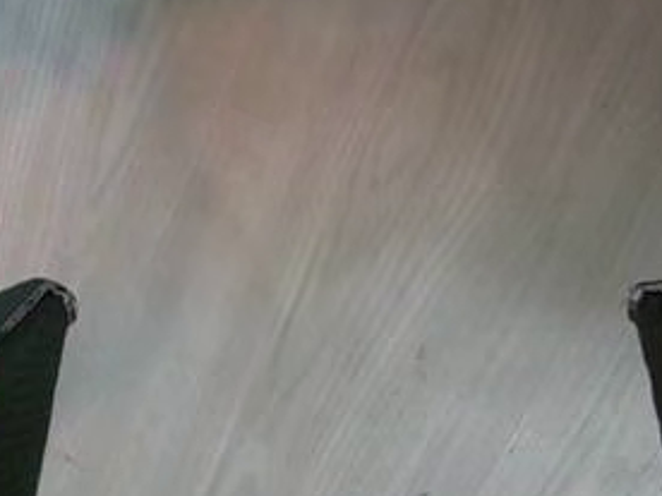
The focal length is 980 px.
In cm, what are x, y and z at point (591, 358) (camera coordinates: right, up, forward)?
(12.2, -5.1, 47.7)

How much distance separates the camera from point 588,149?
43.8 cm

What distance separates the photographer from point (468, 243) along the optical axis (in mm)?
469

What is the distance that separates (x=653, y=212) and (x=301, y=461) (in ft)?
0.74

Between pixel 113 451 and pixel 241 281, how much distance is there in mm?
140

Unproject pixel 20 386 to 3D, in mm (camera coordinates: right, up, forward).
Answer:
(-30, -13, 95)

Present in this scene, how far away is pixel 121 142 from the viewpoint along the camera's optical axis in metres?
0.49

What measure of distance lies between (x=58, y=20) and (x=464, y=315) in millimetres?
245

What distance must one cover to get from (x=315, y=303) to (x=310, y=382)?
0.150 ft

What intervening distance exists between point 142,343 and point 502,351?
0.19 meters

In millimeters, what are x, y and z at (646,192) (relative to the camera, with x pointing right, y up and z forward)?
(139, 25, 439)

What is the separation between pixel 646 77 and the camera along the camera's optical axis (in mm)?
420

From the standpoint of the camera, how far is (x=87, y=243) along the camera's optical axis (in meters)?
0.52

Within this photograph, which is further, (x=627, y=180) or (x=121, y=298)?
(x=121, y=298)

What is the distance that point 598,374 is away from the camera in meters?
0.48

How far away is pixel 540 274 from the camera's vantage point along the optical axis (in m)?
0.47

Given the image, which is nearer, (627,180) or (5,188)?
(627,180)

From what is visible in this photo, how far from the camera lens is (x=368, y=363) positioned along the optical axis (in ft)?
1.66

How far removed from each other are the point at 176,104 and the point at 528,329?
0.20m

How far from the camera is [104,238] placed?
0.51 meters
